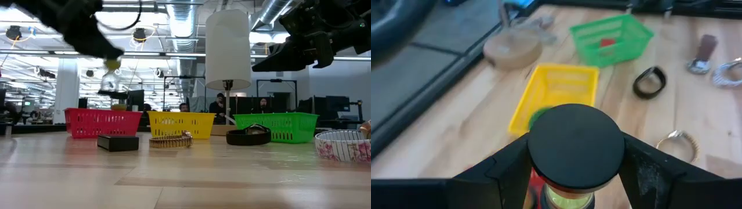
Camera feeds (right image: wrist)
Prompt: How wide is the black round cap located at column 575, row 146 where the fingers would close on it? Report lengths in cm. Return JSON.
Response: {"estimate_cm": 4.3}

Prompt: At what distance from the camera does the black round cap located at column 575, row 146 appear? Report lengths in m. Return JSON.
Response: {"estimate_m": 0.085}

